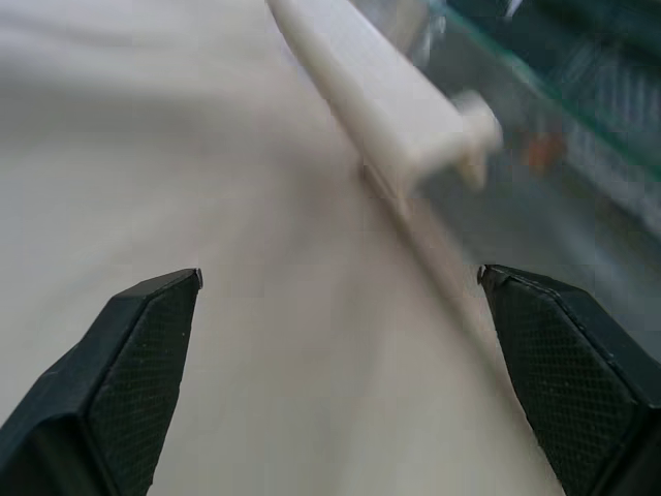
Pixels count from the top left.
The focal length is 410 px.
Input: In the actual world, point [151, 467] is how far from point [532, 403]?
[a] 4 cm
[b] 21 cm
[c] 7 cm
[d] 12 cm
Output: [c] 7 cm
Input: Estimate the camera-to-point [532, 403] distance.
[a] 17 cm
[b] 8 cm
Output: [b] 8 cm
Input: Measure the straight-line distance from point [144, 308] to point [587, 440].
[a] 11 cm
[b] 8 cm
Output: [b] 8 cm
